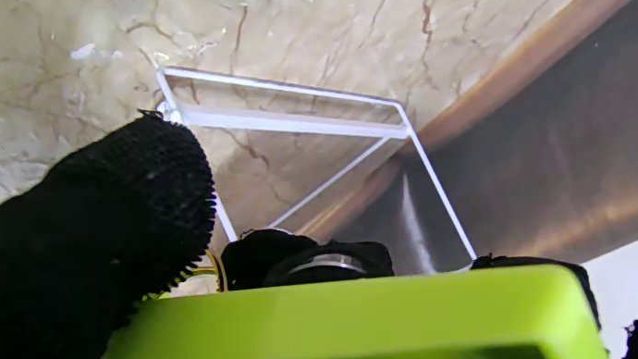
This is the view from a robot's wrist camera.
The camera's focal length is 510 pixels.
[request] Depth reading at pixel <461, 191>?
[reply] 551 millimetres.
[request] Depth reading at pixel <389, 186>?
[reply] 654 millimetres.
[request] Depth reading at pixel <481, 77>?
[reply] 511 millimetres.
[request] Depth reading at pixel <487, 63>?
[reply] 491 millimetres.
